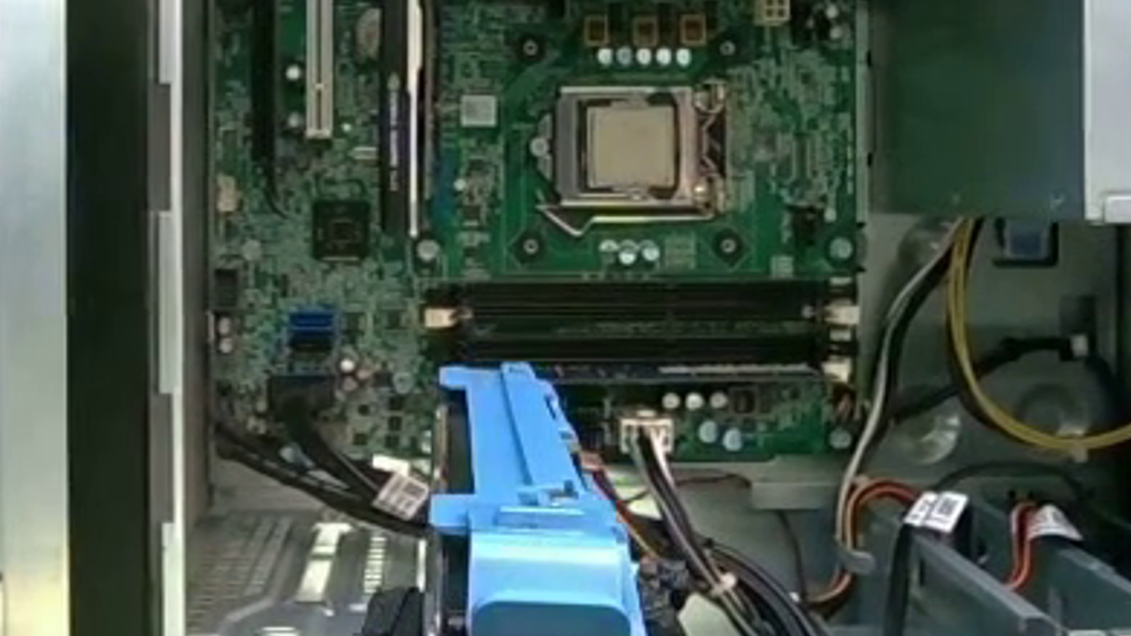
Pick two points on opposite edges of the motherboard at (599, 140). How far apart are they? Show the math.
Physical size ≈ 24.4 cm
Edges: (216, 137), (858, 143)
Size in pixels = √((858 - 216)² + (143 - 137)²) = 642 px
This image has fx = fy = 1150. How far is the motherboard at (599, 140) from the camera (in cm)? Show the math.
Distance from the camera = focal length × physical size / size in pixels = 1150 × 24.4 / 642 = 43.7 cm
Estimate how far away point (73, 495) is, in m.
0.273
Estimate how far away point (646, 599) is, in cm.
14.8
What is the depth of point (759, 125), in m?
0.435
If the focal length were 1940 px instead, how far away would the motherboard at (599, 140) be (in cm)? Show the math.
Distance from the camera = focal length × physical size / size in pixels = 1940 × 24.4 / 642 = 73.7 cm
